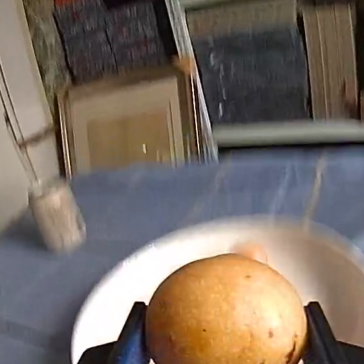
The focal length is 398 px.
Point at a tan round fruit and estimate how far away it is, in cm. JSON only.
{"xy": [225, 318], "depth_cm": 9.9}
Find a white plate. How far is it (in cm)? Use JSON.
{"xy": [346, 300], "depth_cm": 31.6}
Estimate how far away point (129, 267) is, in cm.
39.7
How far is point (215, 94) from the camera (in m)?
1.422
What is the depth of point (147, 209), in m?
0.579
